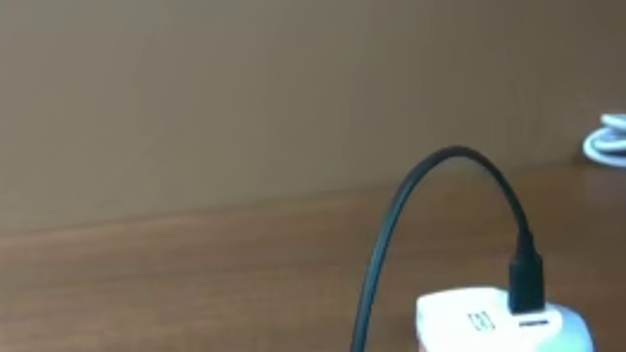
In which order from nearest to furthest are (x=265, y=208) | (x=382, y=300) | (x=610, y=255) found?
1. (x=382, y=300)
2. (x=610, y=255)
3. (x=265, y=208)

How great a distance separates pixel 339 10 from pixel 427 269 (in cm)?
20.3

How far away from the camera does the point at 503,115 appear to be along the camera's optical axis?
643 mm

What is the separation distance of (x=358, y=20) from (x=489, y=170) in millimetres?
163

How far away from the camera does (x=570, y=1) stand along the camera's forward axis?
2.019 feet

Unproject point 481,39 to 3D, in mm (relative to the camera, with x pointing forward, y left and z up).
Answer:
(615, -122, 101)

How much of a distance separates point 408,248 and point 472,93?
0.499 ft

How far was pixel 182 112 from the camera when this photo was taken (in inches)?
23.45

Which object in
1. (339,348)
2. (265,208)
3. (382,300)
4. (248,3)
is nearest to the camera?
(339,348)

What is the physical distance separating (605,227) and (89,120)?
14.77 inches

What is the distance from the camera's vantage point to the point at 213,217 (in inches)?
24.02

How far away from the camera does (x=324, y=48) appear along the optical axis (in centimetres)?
59.7

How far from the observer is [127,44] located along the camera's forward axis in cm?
56.8

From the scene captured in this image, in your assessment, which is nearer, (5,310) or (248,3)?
(5,310)

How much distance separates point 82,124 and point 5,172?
0.075 meters

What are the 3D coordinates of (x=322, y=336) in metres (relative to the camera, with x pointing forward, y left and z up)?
(0.451, -0.005, -0.093)

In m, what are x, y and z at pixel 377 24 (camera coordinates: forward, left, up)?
(0.597, -0.044, 0.111)

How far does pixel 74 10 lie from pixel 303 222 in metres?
0.230

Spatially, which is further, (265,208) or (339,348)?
(265,208)

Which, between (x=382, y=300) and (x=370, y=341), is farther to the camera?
(x=382, y=300)

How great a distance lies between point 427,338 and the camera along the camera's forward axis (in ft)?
1.188

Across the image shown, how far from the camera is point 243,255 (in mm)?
548

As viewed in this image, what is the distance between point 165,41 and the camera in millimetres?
573
